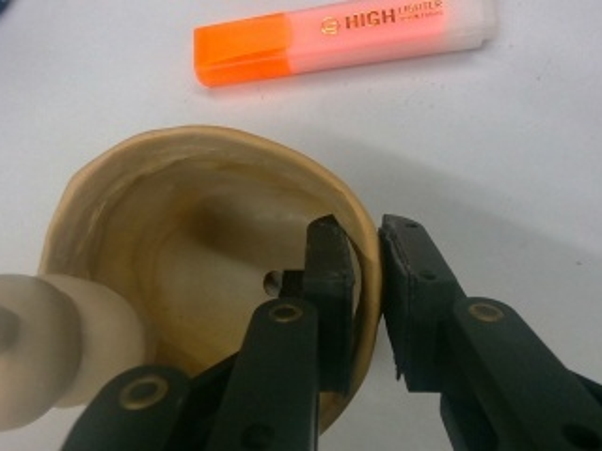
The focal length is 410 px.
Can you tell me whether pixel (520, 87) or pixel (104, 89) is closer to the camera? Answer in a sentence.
In the depth comparison of pixel (520, 87) and pixel (104, 89), the closer one is pixel (520, 87).
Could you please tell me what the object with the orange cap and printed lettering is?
It is a highlighter pen.
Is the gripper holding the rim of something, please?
Yes, it is.
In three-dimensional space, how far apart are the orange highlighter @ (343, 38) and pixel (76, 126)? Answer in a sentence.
Between the orange highlighter @ (343, 38) and pixel (76, 126), the distance is 13.0 cm.
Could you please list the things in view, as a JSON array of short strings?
["highlighter", "round tan container", "rounded beige object", "black gripper fingers", "white surface"]
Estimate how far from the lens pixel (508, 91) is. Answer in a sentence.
Relative to the camera, pixel (508, 91) sits at a depth of 15.0 cm.
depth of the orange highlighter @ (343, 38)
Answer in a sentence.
Looking through the camera, the orange highlighter @ (343, 38) is about 15.3 cm away.
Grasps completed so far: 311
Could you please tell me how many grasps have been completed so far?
311 grasps
